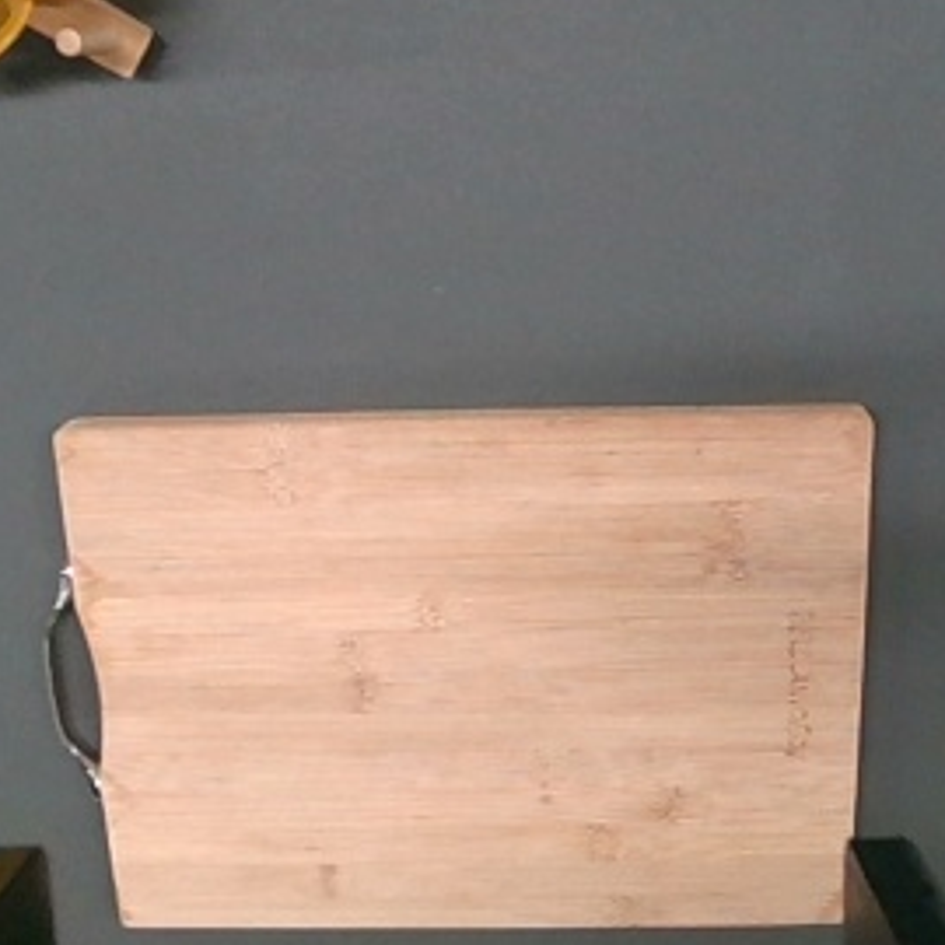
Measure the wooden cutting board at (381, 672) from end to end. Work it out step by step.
Physical size ~ 32.4 cm
Edges: (100, 678), (859, 664)
Size in the image = sqrt((859 - 100)**2 + (678 - 664)**2) = 759 px
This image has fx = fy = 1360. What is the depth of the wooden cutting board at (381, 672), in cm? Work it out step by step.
Distance = focal length * physical size / size in the image = 1360 * 32.4 / 759 = 58.1 cm
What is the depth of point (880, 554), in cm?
57.0
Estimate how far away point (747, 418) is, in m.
0.541
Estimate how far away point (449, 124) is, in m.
0.525
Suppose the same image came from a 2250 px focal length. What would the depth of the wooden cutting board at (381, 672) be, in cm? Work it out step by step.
Distance = focal length * physical size / size in the image = 2250 * 32.4 / 759 = 96.0 cm
